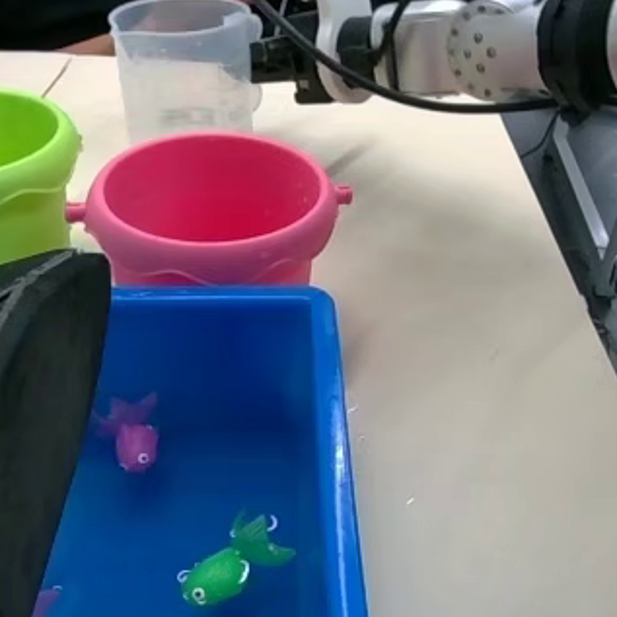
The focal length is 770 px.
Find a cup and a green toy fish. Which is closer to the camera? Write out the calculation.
Cup: at (176, 191), depth ≈ 38.7 cm
Green toy fish: at (215, 580), depth ≈ 24.0 cm
Compare the depths: 24.0 < 38.7
Closer to the camera: green toy fish
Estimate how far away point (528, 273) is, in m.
0.429
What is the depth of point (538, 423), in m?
0.350
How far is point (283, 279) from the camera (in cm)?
33.1
